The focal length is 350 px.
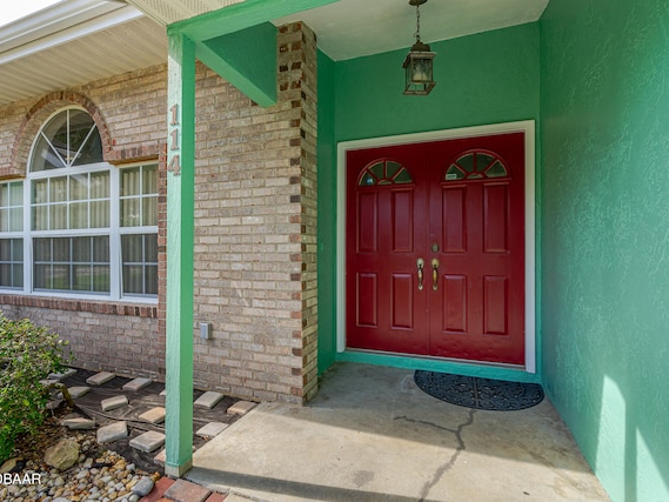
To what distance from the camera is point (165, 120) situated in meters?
3.14

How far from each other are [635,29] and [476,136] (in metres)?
1.64

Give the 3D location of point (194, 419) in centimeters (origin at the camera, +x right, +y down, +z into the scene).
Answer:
(-99, 119, 243)

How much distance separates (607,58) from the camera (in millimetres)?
1714

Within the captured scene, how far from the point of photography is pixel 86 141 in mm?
3635

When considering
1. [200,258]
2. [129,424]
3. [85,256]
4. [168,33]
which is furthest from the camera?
[85,256]

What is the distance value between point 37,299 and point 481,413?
4.46 metres

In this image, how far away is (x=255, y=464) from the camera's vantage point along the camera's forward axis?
1.91m

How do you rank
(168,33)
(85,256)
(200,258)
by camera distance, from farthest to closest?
1. (85,256)
2. (200,258)
3. (168,33)

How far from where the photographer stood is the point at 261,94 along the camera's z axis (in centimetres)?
255

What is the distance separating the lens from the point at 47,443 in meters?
2.14

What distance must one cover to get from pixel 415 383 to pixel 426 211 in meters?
1.53

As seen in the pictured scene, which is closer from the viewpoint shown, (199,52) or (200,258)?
(199,52)

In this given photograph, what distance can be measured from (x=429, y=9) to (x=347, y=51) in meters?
0.82

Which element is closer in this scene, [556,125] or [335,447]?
[335,447]

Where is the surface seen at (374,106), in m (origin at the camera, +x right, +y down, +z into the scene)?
(0.37, -1.37, 3.33)

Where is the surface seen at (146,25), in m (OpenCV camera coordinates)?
(-1.39, -1.67, 2.53)

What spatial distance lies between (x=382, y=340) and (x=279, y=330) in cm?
121

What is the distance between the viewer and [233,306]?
2806 millimetres

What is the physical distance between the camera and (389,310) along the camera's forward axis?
342 cm

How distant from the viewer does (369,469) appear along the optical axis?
6.19 feet

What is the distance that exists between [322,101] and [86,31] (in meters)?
1.89

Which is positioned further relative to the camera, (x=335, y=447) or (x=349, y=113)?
(x=349, y=113)
